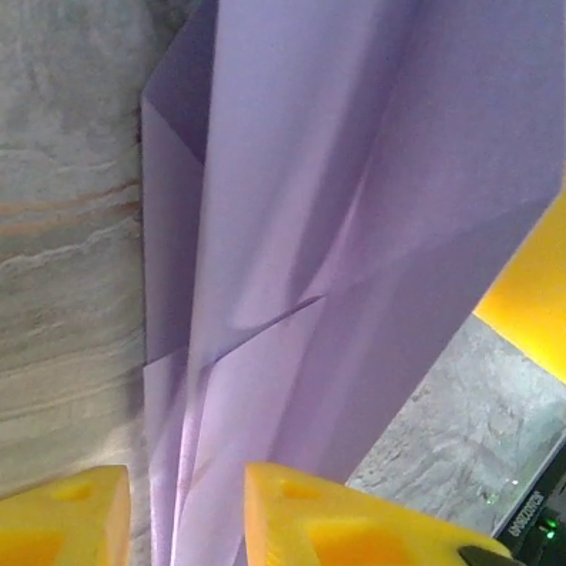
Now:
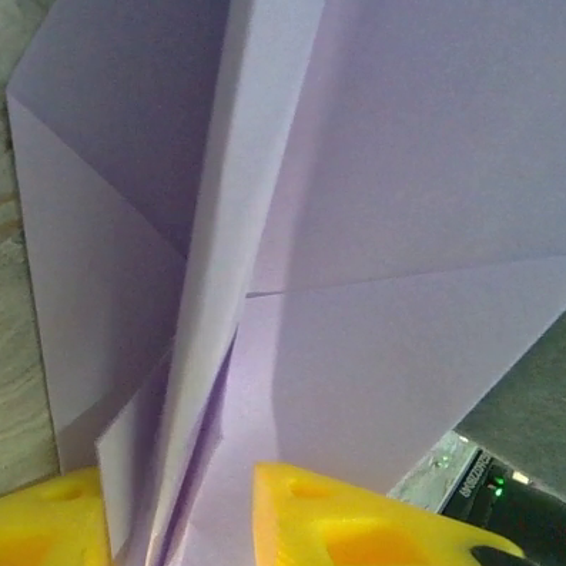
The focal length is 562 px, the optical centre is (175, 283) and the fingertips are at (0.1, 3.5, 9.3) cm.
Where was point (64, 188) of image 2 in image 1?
[177, 178]
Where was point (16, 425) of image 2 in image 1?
[119, 378]
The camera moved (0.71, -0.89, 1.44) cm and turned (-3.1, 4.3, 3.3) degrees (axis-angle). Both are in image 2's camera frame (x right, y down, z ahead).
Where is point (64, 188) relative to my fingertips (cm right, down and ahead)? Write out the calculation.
Match in image 1: (177, 178)
Lens distortion: small
With the camera's turn undone = (177, 178) rotated by (3.1, -4.3, -3.3) degrees = (128, 147)
Shift in x = 128 − 64 = 64 px
Pixels from centre = 128 − 175 = -47 px
Depth = (focal length × move right − pixels from centre × move ahead) / shift = (562 × 0.71 − (-47) × 1.44) / 64 = (399.02 − (-67.68)) / 64 = 466.7 / 64 = 7.3 cm
Right of the camera = (x − centre x) × depth / focal length = (64 − 175) × 7.3 / 562 = -1.4 cm
Down from the camera = (y − centre y) × depth / focal length = (188 − 283) × 7.3 / 562 = -1.2 cm
From the fingertips = (right, down, depth) − fingertips = (-1.4, -1.2, 7.3) − (0.1, 3.5, 9.3) = (-1.5, -4.7, -2.0) cm
Between the fingers? no
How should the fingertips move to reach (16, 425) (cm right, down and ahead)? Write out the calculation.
Match in image 1: (119, 378)
Lens distortion: small
With the camera's turn undone = (119, 378) rotated by (3.1, -4.3, -3.3) degrees = (81, 352)
Shift in y = 352 − 425 = -73 px
Pixels from centre = 352 − 283 = 69 px
Depth = (focal length × move down − pixels from centre × move ahead) / shift = (562 × (-0.89) − 69 × 1.44) / (-73) = (-500.18 − 99.36) / (-73) = -599.54 / (-73) = 8.2 cm
Right of the camera = (x − centre x) × depth / focal length = (16 − 175) × 8.2 / 562 = -2.3 cm
Down from the camera = (y − centre y) × depth / focal length = (425 − 283) × 8.2 / 562 = 2.1 cm
From the fingertips = (right, down, depth) − fingertips = (-2.3, 2.1, 8.2) − (0.1, 3.5, 9.3) = (-2.4, -1.4, -1.1) cm
Between the fingers? maybe
